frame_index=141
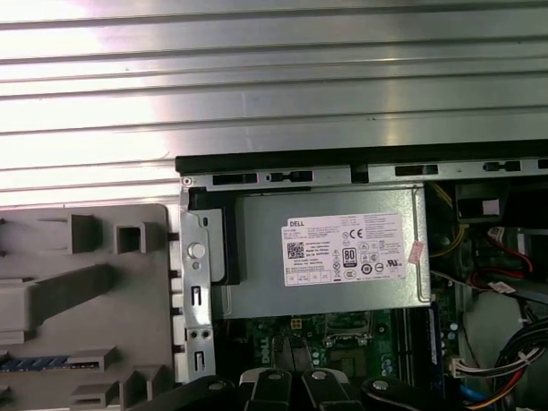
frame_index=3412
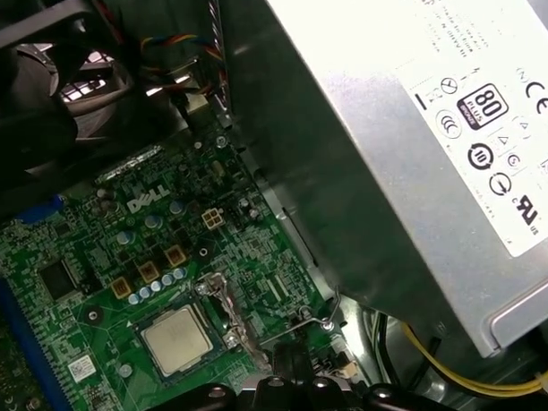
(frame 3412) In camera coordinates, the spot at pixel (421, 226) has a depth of 0.085m.
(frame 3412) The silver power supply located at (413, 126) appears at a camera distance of 0.088m.
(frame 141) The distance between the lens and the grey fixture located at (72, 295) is 0.296m.
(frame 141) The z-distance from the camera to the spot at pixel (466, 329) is 0.373m.
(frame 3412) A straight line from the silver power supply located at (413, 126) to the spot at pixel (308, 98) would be 0.029m long.
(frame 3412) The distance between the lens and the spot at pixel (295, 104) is 0.109m.
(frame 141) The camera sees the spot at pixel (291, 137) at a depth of 0.389m.
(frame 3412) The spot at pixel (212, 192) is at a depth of 0.224m.
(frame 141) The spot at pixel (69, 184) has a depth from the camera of 0.378m.
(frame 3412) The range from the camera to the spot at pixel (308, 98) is 0.098m.
